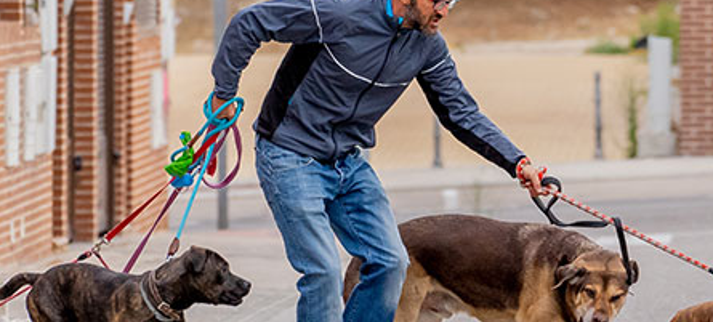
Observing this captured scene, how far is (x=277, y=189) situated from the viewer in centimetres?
1688

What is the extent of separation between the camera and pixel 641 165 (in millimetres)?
51604

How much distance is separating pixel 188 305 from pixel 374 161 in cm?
4233

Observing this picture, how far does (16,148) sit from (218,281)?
13786 millimetres

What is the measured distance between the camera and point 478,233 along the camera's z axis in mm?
17243

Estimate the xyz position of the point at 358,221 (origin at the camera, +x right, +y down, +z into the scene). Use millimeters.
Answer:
(6, 236, 17020)

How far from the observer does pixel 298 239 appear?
16.8m

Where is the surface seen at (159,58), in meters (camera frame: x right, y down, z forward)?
(-1.73, -0.90, 38.65)

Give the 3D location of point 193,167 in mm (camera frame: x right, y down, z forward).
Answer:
(-661, 26, 17747)

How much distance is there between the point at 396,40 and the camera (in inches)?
658

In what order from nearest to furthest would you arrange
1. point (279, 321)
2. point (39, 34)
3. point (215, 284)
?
1. point (215, 284)
2. point (279, 321)
3. point (39, 34)

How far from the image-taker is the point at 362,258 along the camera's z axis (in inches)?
668

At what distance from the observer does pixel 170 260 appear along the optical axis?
16406mm

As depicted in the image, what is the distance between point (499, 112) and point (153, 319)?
55550 mm

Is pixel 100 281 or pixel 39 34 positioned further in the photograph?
pixel 39 34

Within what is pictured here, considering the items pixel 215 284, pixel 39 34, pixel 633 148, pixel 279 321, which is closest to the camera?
pixel 215 284

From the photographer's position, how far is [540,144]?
61658 millimetres

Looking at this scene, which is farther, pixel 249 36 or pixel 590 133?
pixel 590 133

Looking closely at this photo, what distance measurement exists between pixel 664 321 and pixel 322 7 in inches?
354

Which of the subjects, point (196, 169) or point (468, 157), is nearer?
point (196, 169)

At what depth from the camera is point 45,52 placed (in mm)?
31281

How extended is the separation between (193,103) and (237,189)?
80.3ft

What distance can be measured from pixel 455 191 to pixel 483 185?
333mm
